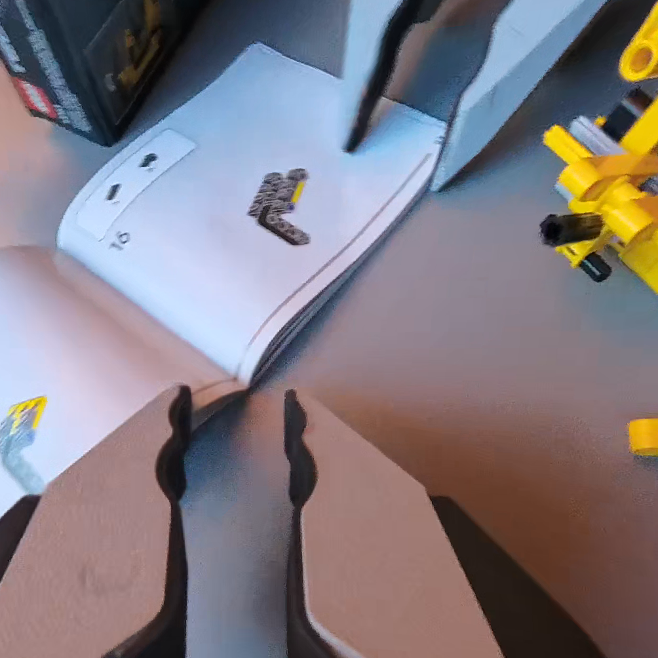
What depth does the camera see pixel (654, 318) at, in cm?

Roughly 17.4cm from the viewpoint.

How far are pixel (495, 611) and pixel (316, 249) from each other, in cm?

Straight line: 14.0cm.

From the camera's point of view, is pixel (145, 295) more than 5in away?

yep

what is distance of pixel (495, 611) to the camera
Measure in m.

Approximately 0.072m.

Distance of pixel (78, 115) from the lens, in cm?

The camera is 21.6cm from pixel (78, 115).

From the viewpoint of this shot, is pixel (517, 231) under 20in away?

yep

